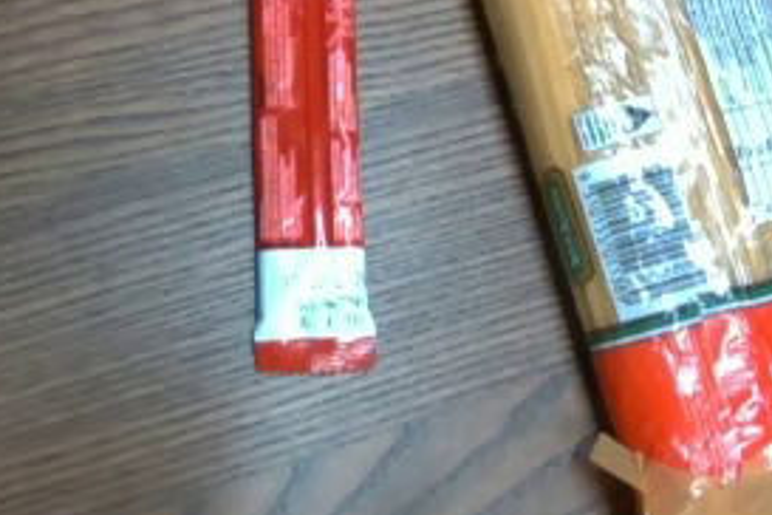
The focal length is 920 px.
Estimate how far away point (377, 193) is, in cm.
26.4
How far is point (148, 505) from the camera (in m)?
0.245
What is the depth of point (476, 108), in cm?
27.2
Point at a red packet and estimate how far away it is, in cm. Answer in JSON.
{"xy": [318, 329], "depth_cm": 25.0}
